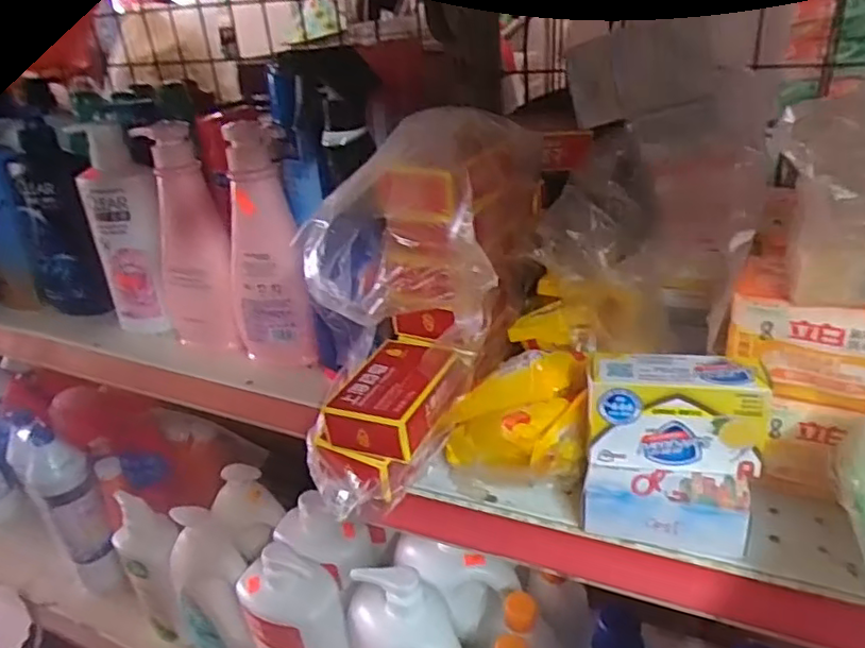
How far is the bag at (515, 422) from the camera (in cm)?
43.5
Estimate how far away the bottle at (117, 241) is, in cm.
64.9
